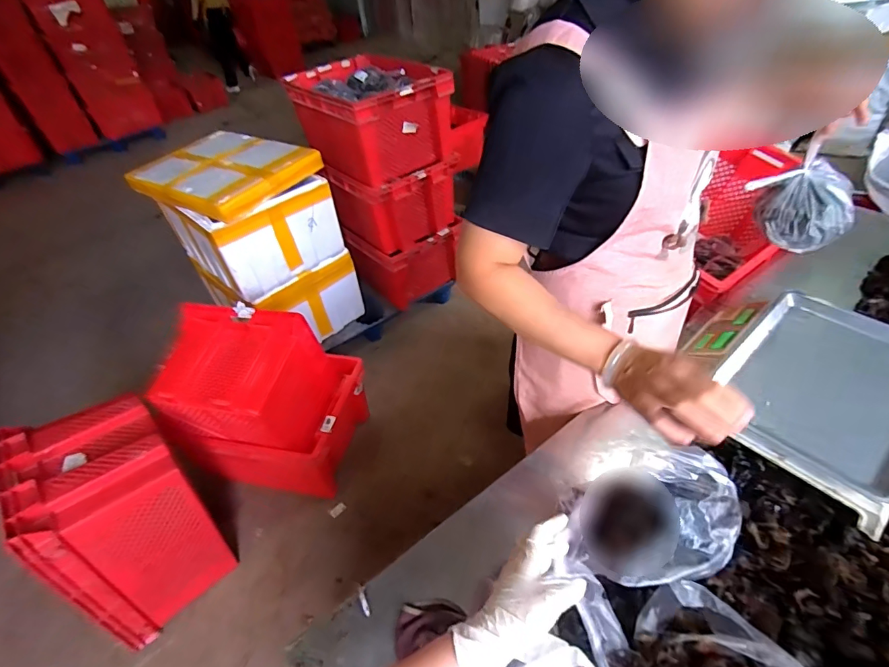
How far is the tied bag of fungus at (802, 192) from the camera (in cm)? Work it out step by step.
Edge pixels: (762, 231), (844, 175)
Physical size ≈ 16.6 cm
Size in the image = √((844 - 762)² + (231 - 175)²) = 99 px
Focal length ≈ 450 px
Depth = focal length · physical size / size in the image = 450 · 16.6 / 99 = 75.5 cm
